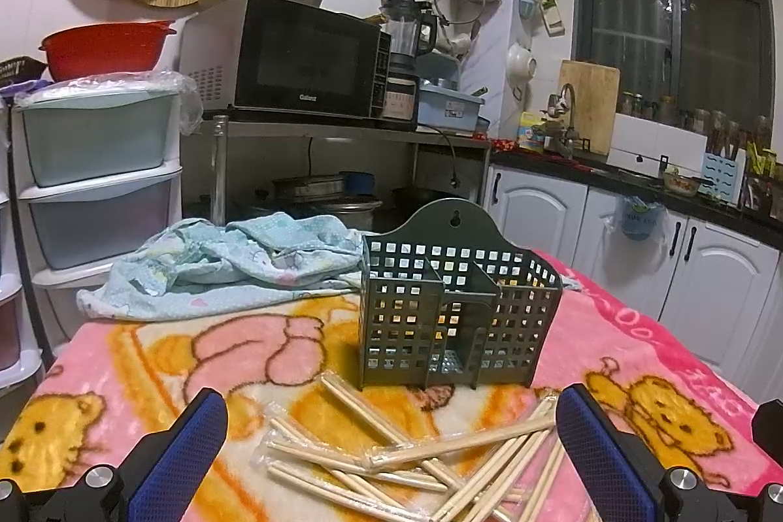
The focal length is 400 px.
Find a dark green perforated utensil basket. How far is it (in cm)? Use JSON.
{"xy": [457, 306], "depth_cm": 35.8}
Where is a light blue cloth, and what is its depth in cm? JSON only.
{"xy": [199, 268], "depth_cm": 46.4}
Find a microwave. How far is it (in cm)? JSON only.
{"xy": [257, 53], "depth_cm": 69.5}
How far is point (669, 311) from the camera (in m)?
1.251
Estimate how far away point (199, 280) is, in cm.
48.4
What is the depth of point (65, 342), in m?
0.627
